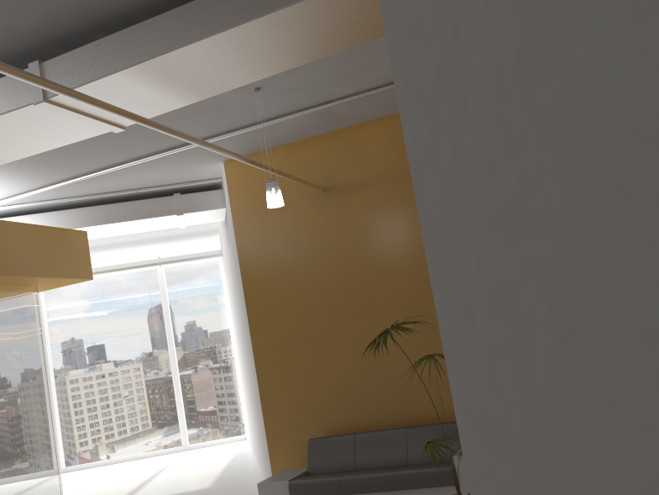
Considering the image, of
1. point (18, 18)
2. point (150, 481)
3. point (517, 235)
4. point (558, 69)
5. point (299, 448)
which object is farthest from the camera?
point (150, 481)

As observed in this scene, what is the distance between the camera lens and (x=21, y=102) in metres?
5.72

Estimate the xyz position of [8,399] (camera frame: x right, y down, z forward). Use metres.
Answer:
(-4.00, 1.89, 9.12)

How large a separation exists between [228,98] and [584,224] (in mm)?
6940

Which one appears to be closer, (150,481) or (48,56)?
(48,56)

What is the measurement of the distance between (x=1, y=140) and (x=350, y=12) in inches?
129

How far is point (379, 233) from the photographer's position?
9205 millimetres

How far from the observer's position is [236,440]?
17255mm

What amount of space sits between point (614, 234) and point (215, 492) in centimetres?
1059

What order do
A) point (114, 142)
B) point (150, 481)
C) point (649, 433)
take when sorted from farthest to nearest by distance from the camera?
point (150, 481), point (114, 142), point (649, 433)

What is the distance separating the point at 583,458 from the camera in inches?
46.8

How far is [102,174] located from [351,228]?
3317 millimetres

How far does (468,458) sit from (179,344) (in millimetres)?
16266

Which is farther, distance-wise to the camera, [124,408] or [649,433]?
[124,408]

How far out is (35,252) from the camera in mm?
9402

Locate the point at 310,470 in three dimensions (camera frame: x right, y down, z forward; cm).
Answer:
(-23, 264, 878)

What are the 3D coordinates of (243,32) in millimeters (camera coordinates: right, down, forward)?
(-602, -1494, 5194)

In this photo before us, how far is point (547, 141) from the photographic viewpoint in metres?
1.16

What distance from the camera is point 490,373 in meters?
1.53

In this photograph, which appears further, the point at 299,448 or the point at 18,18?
the point at 299,448

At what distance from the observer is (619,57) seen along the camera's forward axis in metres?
0.95

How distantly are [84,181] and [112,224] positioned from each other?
3.95 feet

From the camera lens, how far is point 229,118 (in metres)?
8.35
